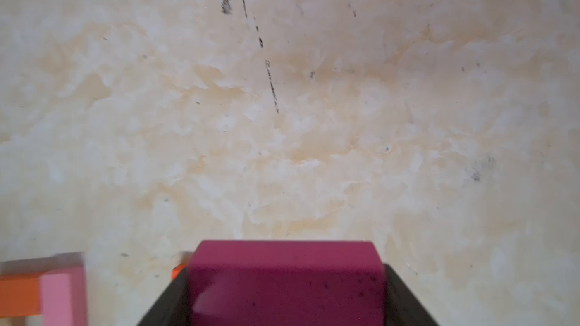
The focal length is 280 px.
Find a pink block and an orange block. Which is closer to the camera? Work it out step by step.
Pink block: at (277, 295), depth ≈ 7.5 cm
Orange block: at (9, 292), depth ≈ 24.1 cm
Compare the depths: 7.5 < 24.1
Closer: pink block
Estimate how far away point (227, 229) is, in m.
0.231
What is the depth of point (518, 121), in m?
0.204
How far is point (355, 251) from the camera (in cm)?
8.2
